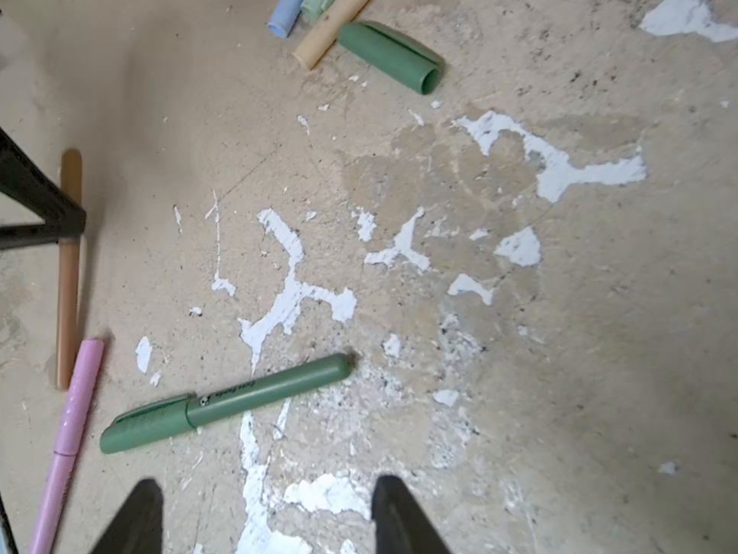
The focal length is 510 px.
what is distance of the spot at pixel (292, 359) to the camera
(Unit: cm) ~23.3 cm
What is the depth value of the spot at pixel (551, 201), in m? ~0.208 m
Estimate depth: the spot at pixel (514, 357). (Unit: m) ~0.202 m
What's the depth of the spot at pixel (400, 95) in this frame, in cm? ~24.1 cm
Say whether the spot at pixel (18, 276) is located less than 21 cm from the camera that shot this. No
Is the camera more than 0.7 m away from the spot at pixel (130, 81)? No
